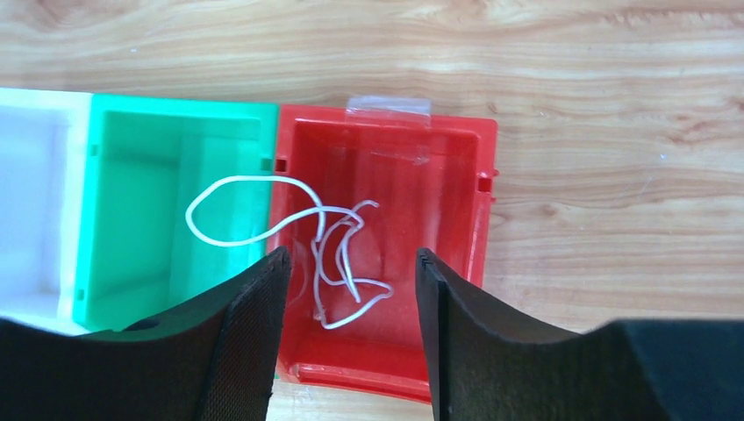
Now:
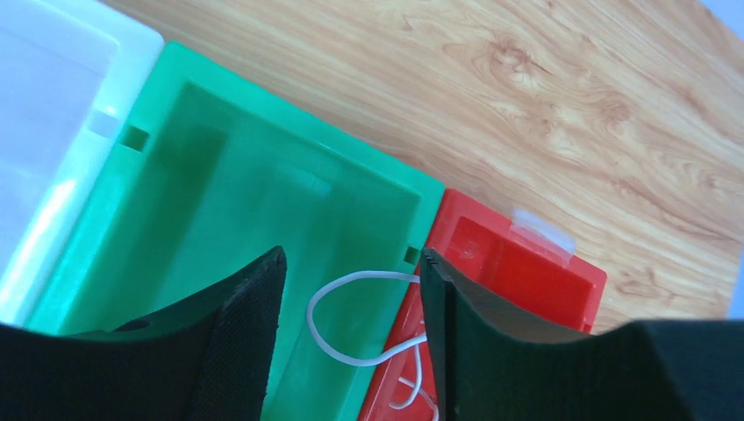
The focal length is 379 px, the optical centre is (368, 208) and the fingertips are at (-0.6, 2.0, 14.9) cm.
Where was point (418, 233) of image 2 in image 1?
[266, 146]
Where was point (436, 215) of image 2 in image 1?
[278, 129]
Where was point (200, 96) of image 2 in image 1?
[119, 116]
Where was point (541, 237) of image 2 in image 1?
[385, 111]
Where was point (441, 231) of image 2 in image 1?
[283, 139]
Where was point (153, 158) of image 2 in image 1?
[106, 158]
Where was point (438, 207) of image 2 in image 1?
[277, 122]
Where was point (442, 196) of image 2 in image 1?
[278, 113]
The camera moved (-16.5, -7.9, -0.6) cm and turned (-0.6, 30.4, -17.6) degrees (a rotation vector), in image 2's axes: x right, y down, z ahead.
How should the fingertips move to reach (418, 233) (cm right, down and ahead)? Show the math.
In image 1: (266, 146)
Lens distortion: small
Without the rotation = (266, 146) rotated by (0.6, -30.4, 17.6) degrees = (26, 43)
Parallax in x = 26 − 418 = -392 px
Pixels from centre = 26 − 368 = -342 px
Depth = (focal length × move right − pixels from centre × move ahead) / parallax = (379 × (-16.5) − (-342) × (-0.6)) / (-392) = (-6253.5 − 205.2) / (-392) = -6458.7 / (-392) = 16.5 cm
Right of the camera = (x − centre x) × depth / focal length = (418 − 368) × 16.5 / 379 = 2.2 cm
Down from the camera = (y − centre y) × depth / focal length = (233 − 208) × 16.5 / 379 = 1.1 cm
From the fingertips = (right, down, depth) − fingertips = (2.2, 1.1, 16.5) − (-0.6, 2.0, 14.9) = (2.8, -0.9, 1.6) cm
Between the fingers? no
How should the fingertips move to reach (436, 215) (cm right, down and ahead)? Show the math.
In image 1: (278, 129)
Lens distortion: small
Without the rotation = (278, 129) rotated by (0.6, -30.4, 17.6) degrees = (54, 31)
Parallax in x = 54 − 436 = -382 px
Pixels from centre = 54 − 368 = -314 px
Depth = (focal length × move right − pixels from centre × move ahead) / parallax = (379 × (-16.5) − (-314) × (-0.6)) / (-382) = (-6253.5 − 188.4) / (-382) = -6441.9 / (-382) = 16.9 cm
Right of the camera = (x − centre x) × depth / focal length = (436 − 368) × 16.9 / 379 = 3.0 cm
Down from the camera = (y − centre y) × depth / focal length = (215 − 208) × 16.9 / 379 = 0.3 cm
From the fingertips = (right, down, depth) − fingertips = (3.0, 0.3, 16.9) − (-0.6, 2.0, 14.9) = (3.6, -1.7, 2.0) cm
Between the fingers? no
